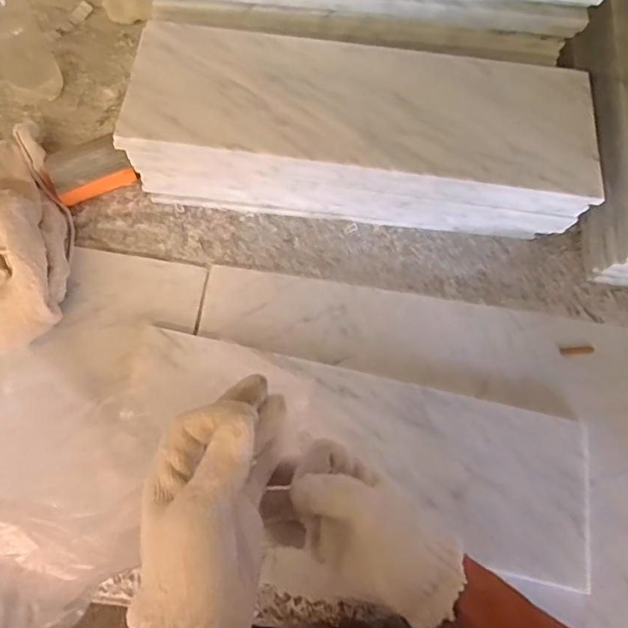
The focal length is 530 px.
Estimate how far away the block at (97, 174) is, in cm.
64.0
